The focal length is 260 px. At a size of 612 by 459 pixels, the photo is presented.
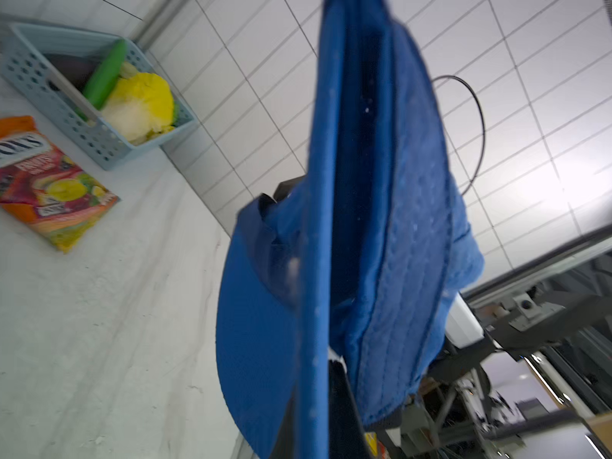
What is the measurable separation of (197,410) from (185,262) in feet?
0.84

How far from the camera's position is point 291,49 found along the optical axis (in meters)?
0.61

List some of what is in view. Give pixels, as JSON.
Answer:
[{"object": "stitched brim", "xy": [405, 238]}]

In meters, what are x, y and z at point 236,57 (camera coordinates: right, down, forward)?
(-0.168, -0.394, 0.630)

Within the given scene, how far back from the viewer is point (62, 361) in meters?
0.30

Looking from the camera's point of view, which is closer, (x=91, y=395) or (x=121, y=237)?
(x=91, y=395)

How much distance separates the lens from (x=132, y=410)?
0.34 meters

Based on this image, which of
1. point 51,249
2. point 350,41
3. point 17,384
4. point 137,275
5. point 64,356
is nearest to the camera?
point 350,41

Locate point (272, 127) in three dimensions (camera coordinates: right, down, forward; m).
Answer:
(-0.086, -0.250, 0.675)

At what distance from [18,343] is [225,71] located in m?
0.62

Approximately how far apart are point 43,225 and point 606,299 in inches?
39.03

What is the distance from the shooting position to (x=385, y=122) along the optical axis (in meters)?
0.07

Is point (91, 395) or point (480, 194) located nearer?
point (91, 395)

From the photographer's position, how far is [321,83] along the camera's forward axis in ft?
0.22

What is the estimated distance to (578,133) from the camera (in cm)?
59.2

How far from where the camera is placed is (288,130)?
67.3 centimetres

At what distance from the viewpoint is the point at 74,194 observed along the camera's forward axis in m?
0.38

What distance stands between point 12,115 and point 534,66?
3.183 ft
